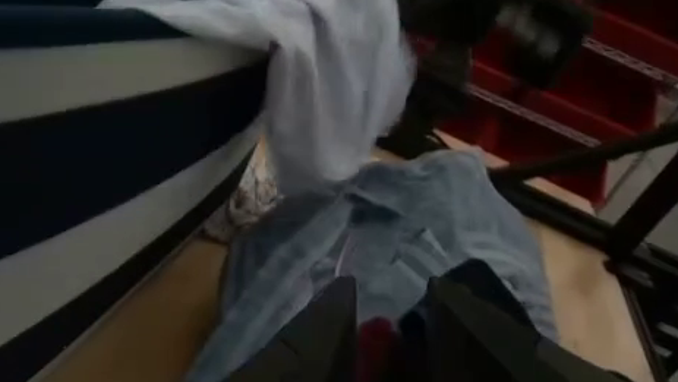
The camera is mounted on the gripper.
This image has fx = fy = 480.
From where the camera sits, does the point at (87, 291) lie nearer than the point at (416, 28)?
yes
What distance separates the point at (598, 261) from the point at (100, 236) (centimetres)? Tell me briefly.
Around 67.9 centimeters.
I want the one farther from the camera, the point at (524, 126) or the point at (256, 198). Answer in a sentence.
I think the point at (524, 126).
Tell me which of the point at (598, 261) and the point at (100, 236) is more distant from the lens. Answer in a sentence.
The point at (598, 261) is the farther one.
